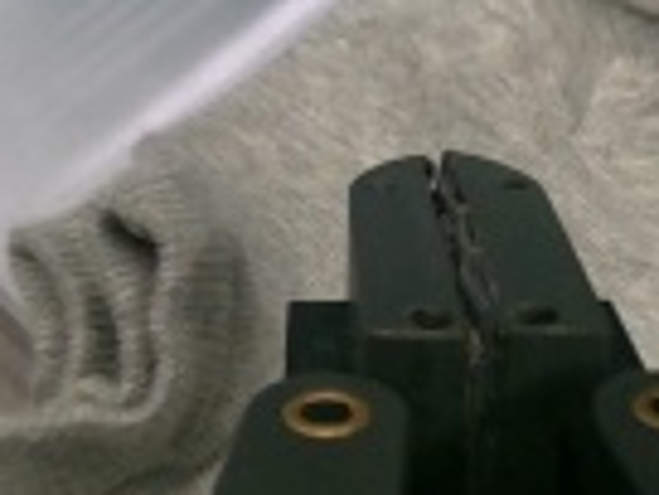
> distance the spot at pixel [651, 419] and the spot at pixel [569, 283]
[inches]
about 0.6 inches
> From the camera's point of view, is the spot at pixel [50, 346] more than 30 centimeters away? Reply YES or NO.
NO
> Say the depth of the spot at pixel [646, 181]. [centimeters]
about 16.7 centimeters
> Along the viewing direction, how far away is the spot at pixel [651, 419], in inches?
about 2.7 inches
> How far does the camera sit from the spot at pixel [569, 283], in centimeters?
about 8.0 centimeters
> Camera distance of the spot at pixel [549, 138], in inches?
about 6.6 inches
